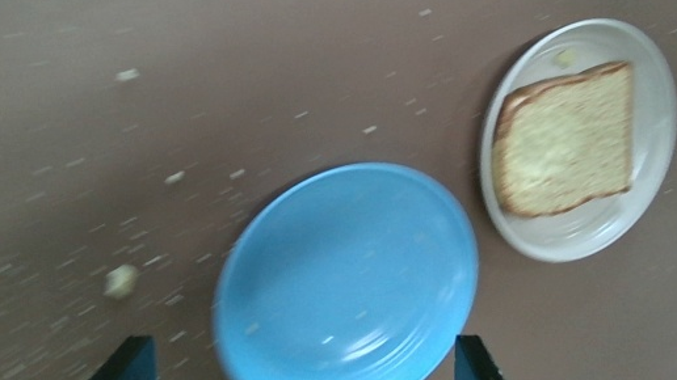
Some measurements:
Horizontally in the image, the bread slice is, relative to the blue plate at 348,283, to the right.
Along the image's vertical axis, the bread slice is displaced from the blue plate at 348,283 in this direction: up.
